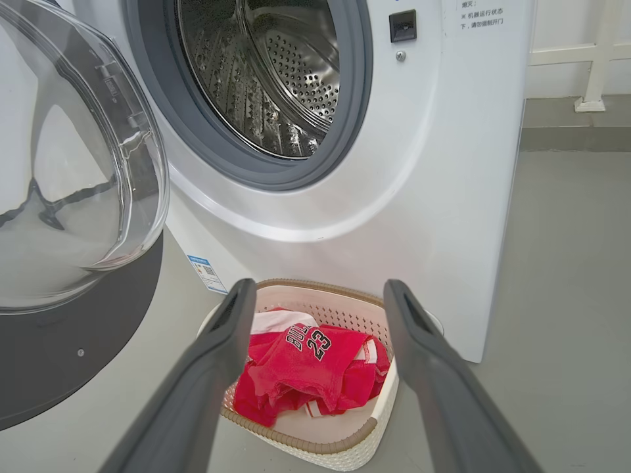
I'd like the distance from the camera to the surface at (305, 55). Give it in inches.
28.9
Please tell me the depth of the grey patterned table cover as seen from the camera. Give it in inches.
No grey patterned table cover visible.
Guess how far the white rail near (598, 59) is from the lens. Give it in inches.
37.1
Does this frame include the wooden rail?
Nope.
